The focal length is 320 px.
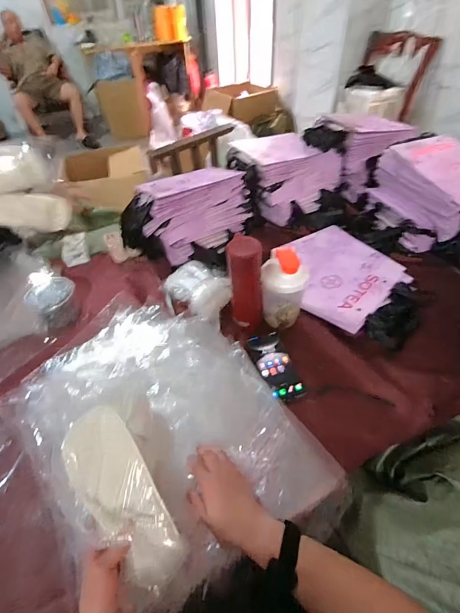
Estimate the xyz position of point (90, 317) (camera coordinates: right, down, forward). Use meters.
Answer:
(-0.358, 0.028, 0.811)

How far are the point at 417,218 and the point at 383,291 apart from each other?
345mm

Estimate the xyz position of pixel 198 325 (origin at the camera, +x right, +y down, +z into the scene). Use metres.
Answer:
(-0.071, 0.042, 0.706)

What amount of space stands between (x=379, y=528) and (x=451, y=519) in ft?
0.67

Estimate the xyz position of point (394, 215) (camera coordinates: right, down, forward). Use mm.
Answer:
(493, -272, 949)

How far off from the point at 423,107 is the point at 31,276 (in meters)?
2.57

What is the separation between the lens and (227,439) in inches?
21.83

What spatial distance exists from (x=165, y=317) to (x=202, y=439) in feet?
1.04

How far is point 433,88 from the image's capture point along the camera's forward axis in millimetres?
2015

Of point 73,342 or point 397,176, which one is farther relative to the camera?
point 397,176

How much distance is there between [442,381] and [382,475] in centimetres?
39.6

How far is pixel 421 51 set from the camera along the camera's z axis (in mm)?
1756

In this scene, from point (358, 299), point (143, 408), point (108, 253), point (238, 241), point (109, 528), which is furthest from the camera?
point (108, 253)

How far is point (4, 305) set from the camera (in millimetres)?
827

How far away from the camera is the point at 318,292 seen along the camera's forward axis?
746 millimetres

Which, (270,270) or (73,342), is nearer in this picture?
(270,270)

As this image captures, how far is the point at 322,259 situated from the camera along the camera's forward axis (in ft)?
2.78

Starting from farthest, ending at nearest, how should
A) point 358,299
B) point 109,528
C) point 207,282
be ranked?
point 207,282 > point 358,299 > point 109,528

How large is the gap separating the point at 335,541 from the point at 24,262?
124.8 centimetres

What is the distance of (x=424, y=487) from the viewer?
94.2cm

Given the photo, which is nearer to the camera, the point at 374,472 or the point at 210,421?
the point at 210,421

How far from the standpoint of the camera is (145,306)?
74.6 centimetres

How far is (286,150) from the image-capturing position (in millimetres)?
1041
